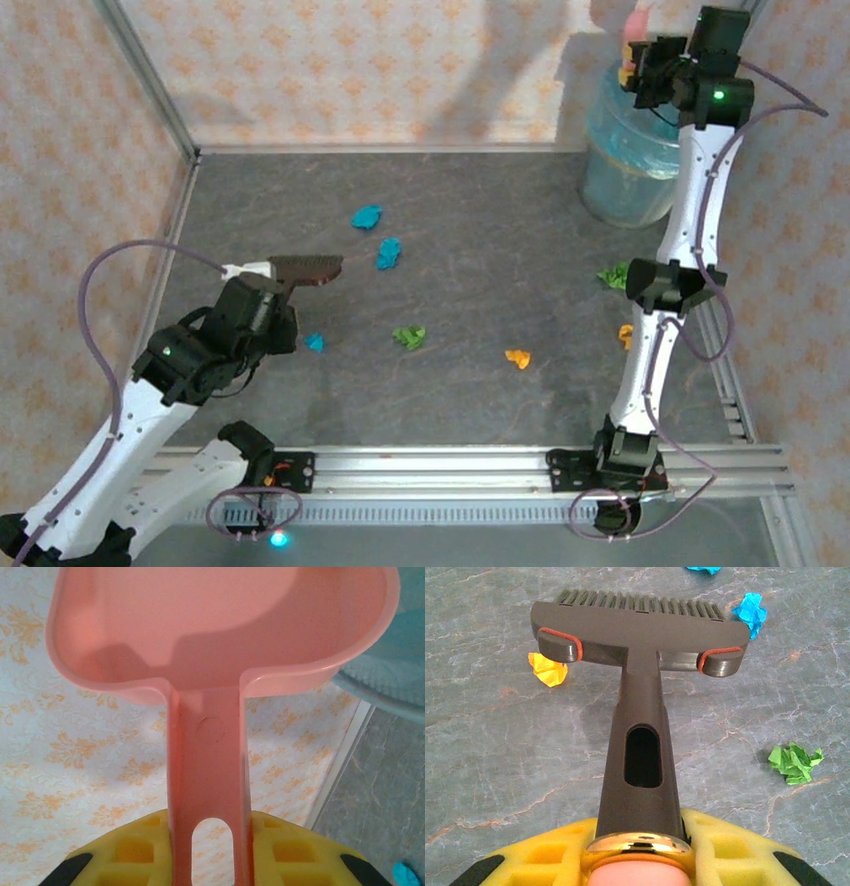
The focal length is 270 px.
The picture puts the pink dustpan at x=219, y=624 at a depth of 0.127m.
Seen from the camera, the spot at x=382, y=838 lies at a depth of 0.527m.
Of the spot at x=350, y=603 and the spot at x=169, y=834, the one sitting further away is the spot at x=350, y=603.
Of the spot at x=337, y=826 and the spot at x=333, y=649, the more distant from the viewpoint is the spot at x=337, y=826.
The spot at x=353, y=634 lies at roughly 0.111m from the camera.
